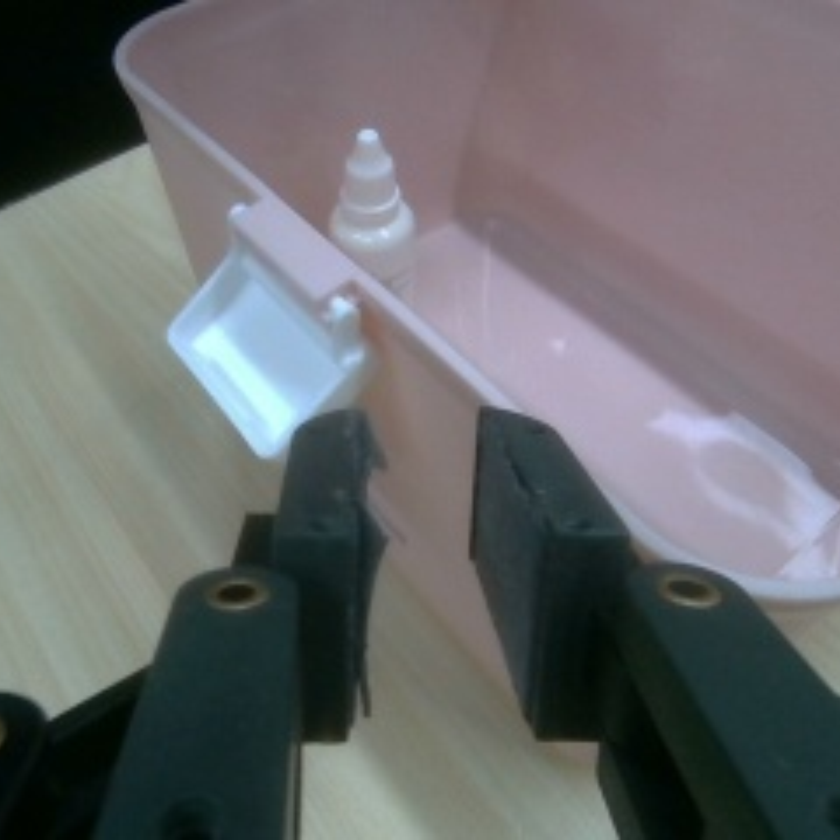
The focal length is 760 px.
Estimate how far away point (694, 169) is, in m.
0.253
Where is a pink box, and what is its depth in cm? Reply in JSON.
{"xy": [750, 194], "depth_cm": 24.0}
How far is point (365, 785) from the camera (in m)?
0.206
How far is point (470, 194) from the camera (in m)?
0.336
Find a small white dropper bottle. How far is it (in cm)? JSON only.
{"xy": [372, 222], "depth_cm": 25.8}
